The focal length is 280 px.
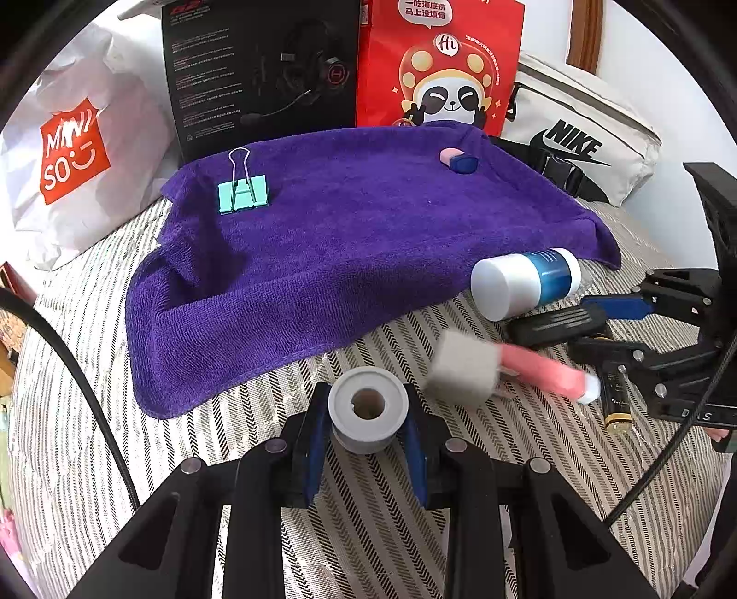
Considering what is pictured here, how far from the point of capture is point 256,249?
0.178m

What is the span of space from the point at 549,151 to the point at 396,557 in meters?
0.460

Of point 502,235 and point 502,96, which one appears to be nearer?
point 502,235

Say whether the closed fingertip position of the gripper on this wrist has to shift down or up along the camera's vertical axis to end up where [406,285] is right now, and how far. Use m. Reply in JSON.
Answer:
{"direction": "up", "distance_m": 0.051}

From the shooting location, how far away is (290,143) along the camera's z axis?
0.771 feet

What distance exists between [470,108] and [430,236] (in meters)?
0.262

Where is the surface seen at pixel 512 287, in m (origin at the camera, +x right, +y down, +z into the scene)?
(0.078, -0.016, 0.131)

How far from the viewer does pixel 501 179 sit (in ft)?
0.857

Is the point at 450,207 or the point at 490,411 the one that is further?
the point at 450,207

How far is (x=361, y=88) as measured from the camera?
24.3 cm

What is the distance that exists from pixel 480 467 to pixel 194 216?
0.704 feet

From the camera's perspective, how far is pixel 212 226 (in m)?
0.184

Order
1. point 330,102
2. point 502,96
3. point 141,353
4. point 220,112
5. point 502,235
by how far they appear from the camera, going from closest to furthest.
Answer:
point 141,353 → point 502,235 → point 220,112 → point 330,102 → point 502,96

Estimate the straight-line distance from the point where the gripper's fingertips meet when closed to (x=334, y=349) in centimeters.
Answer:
2.6

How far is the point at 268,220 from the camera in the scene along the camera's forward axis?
0.647ft

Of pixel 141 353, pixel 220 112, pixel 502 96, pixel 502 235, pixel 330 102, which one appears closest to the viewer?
pixel 141 353

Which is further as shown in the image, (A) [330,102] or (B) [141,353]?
(A) [330,102]

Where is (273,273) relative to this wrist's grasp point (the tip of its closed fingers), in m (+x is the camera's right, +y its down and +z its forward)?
(-0.054, -0.063, 0.034)

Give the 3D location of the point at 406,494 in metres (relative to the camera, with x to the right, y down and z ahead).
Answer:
(0.018, 0.074, 0.101)

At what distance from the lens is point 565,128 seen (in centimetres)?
26.7

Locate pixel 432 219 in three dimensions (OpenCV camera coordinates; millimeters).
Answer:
(54, -78, 205)

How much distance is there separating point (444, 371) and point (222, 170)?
0.843ft

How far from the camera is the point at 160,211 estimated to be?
0.734 ft

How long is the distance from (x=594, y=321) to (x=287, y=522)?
0.680 feet

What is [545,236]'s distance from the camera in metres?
0.157

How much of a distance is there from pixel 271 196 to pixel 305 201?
3.4 cm

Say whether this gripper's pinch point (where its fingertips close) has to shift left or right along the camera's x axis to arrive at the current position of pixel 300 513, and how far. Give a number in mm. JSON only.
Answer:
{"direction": "left", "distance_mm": 26}
